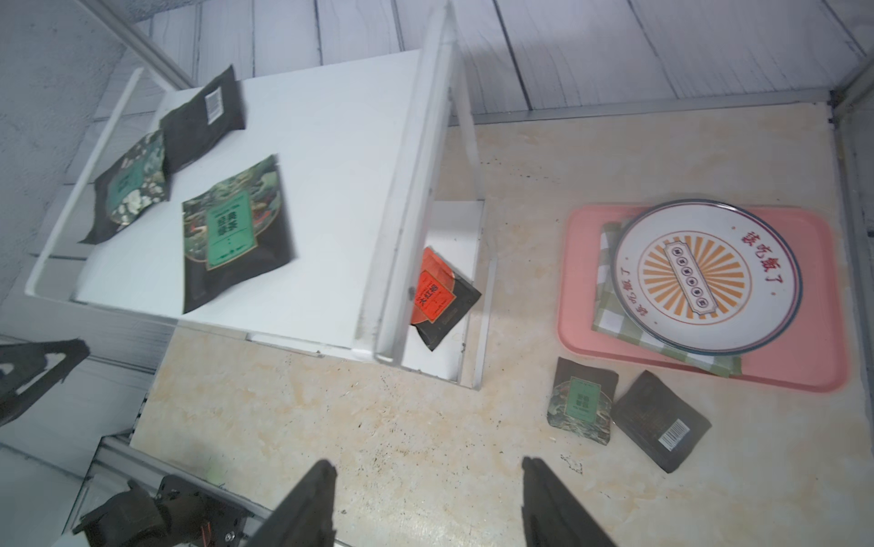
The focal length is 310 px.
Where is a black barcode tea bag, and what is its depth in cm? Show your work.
Position in the image: (663, 424)
Edges: (638, 445), (679, 397)
Apparent span = √((679 - 638)² + (445 - 397)²) = 63 px
Real span ≈ 7.6 cm
Depth = focal length · real span / apparent span = 310 · 7.6 / 63 = 37.4 cm
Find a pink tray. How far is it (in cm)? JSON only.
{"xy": [787, 371], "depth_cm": 36.1}
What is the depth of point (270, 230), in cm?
20.0
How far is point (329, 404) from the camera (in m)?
0.517
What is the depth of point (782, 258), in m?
0.370
